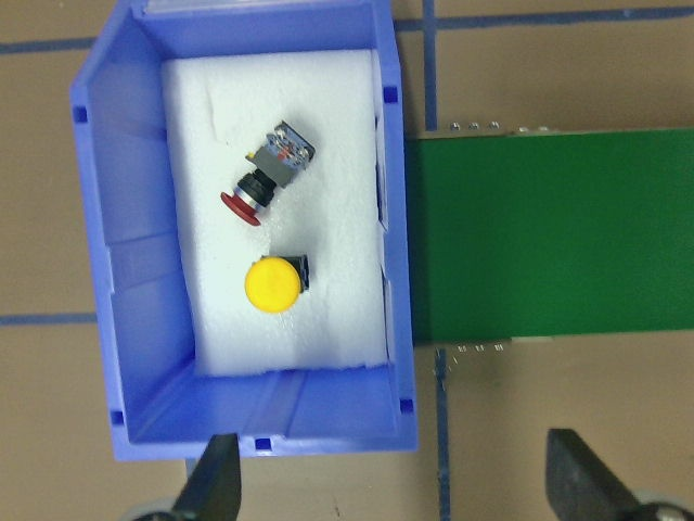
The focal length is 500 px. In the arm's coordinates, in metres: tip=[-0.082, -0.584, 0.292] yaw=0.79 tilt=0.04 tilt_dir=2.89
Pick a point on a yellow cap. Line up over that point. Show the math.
Yellow cap: at (273, 282)
Spot straight below the gripper: (373, 305)
Gap right in the image ≈ -0.069 m
Gap up in the image ≈ 0.030 m
Image right, in the arm's axes = (cos(yaw), sin(yaw)) = (cos(0.79), sin(0.79)) = (0.704, 0.710)
Image up, in the arm's axes = (-sin(yaw), cos(yaw)) = (-0.710, 0.704)
Move = gap right × image right + gap up × image up = -0.069 × (0.704, 0.710) + 0.030 × (-0.710, 0.704) = (-0.070, -0.028) m
Target = tip + move = (-0.082, -0.584) + (-0.070, -0.028) = (-0.152, -0.612) m
Length of the move = √((-0.070)² + (-0.028)²) = 0.075 m
Lined up to begin with (within 0.02 m)? 0.075 ≥ 0.02, so no
